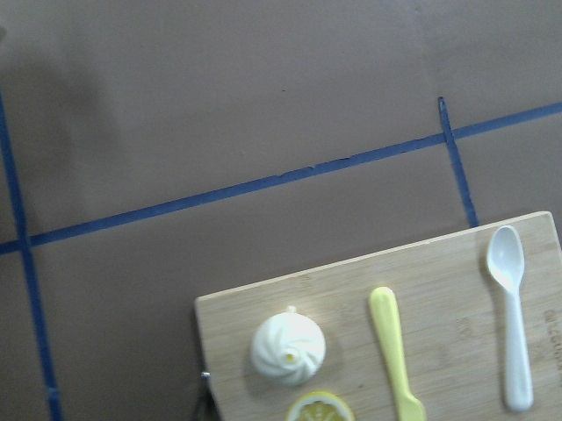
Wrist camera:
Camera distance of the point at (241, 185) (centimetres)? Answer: 38.3cm
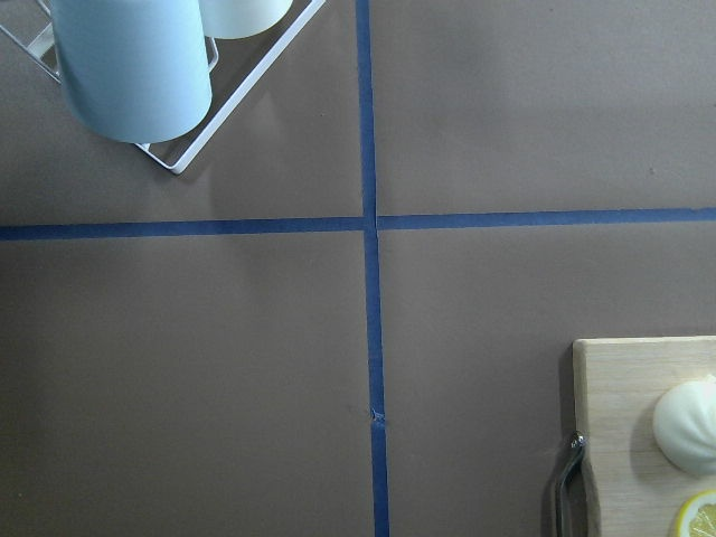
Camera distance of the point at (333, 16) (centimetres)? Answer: 38.3cm
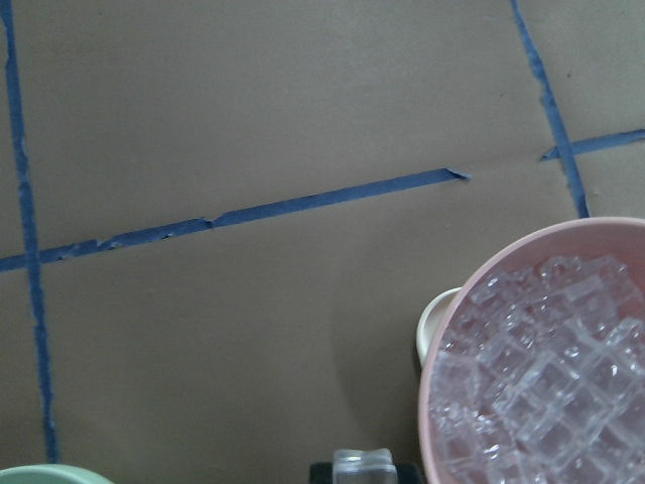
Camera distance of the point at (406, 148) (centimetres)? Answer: 34.3cm
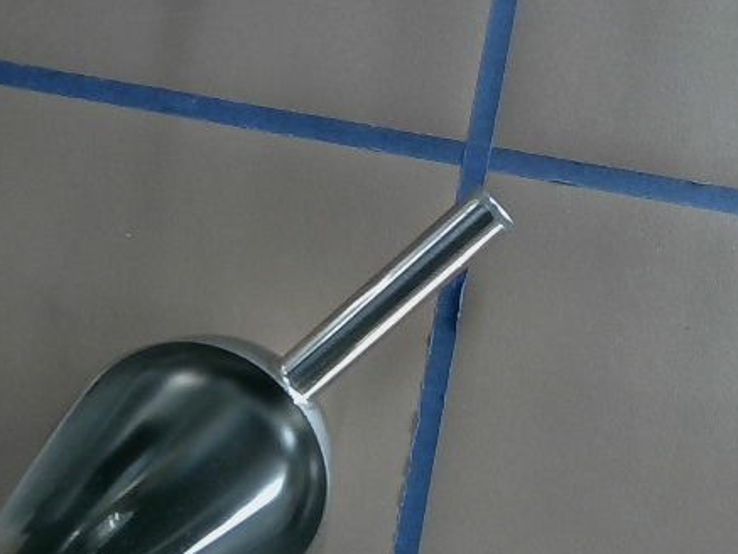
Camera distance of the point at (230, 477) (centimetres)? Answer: 29.0cm
